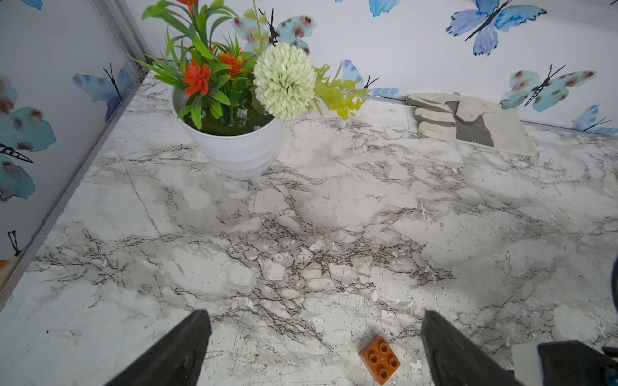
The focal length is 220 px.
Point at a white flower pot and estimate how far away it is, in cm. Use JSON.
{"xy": [243, 154], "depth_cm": 25.8}
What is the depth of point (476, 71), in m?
0.42
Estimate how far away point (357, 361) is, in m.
0.26
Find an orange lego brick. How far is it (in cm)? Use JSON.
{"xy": [383, 363], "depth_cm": 23.9}
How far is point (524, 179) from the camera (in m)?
0.40
